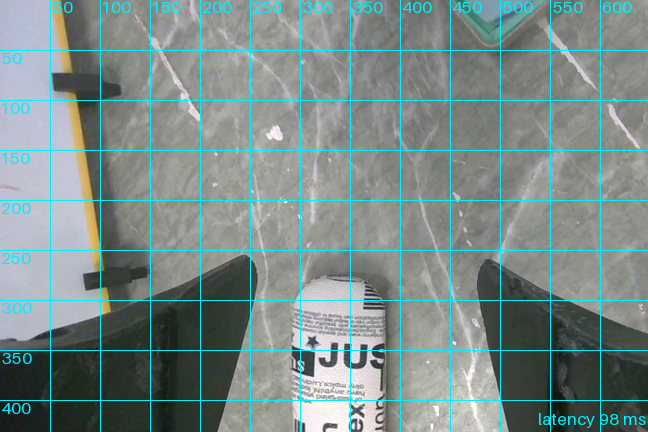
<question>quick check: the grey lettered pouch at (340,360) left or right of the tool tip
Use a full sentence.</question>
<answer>In the photo, the grey lettered pouch at (340,360) is found to the left of the gripper.</answer>
